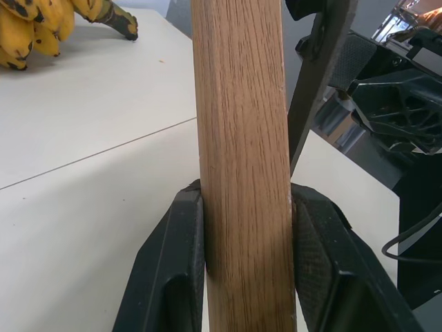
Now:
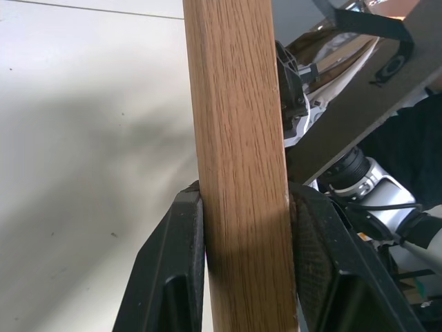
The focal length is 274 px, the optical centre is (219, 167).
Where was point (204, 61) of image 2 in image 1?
moved
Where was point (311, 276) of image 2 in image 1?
on the gripper
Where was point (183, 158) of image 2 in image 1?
hidden
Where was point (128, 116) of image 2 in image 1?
hidden
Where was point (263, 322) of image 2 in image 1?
on the gripper
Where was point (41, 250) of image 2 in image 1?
out of view
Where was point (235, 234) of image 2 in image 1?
moved
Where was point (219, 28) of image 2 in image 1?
moved
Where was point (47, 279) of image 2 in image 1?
out of view
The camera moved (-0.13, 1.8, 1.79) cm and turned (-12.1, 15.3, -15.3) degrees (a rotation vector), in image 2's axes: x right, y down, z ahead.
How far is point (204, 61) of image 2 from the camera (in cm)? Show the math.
Match in image 1: it moved, so can't triangulate
Depth by eye ≈ 8.5 cm
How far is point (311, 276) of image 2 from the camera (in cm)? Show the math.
Match in image 1: it moves with the camera, so can't triangulate
Depth by eye ≈ 6.7 cm
